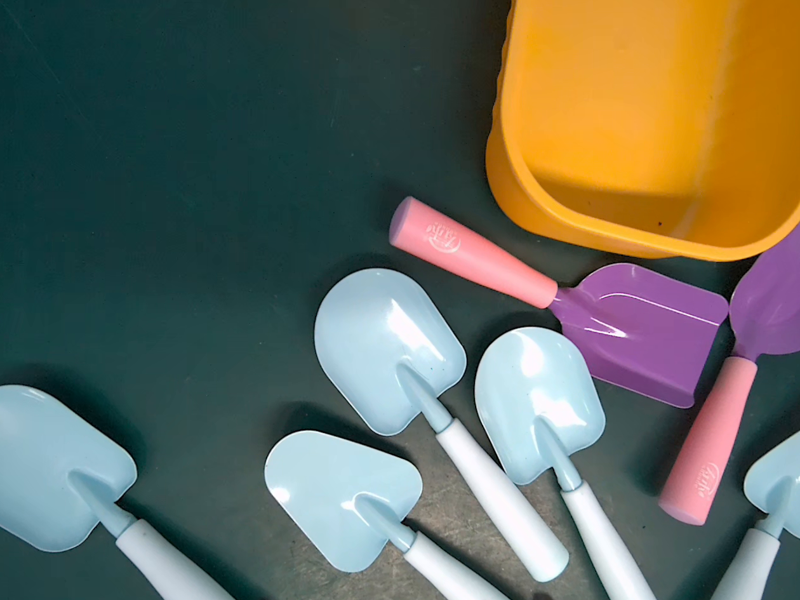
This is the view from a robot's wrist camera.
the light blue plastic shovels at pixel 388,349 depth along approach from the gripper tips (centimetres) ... 16
